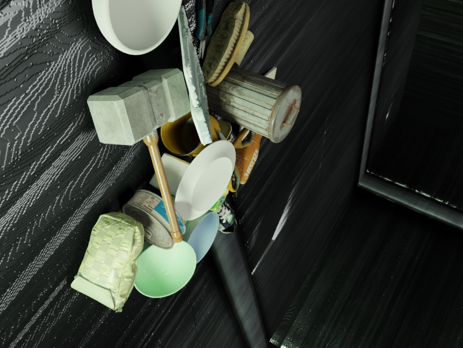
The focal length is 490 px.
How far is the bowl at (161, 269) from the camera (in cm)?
111.3
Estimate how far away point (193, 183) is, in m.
1.04
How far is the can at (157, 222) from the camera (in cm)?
98.5
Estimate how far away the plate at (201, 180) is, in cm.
101.3
